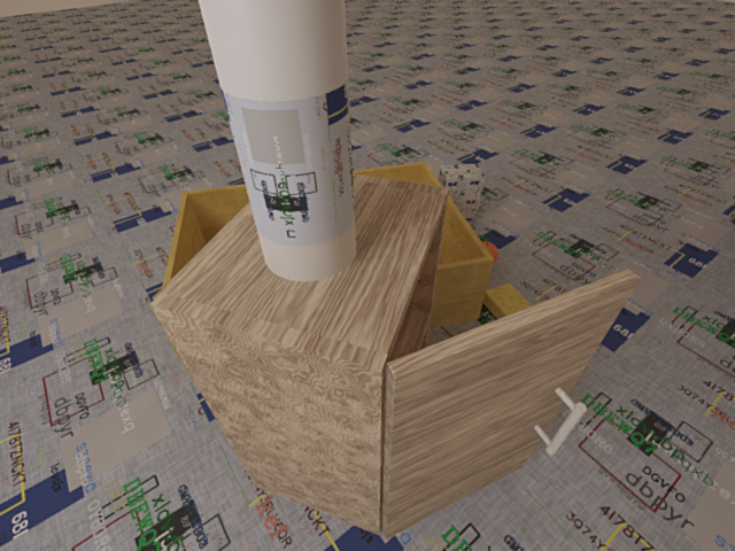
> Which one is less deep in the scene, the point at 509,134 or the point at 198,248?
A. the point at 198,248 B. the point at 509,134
A
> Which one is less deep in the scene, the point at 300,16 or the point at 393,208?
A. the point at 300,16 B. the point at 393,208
A
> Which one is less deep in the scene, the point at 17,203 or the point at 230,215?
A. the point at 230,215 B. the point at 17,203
A
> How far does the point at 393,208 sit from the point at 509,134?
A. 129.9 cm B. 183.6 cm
A
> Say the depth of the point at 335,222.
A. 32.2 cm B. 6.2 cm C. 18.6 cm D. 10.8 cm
A
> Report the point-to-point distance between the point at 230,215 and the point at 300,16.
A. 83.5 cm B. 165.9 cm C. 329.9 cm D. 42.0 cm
A
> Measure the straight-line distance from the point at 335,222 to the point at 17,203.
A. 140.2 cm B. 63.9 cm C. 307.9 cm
A
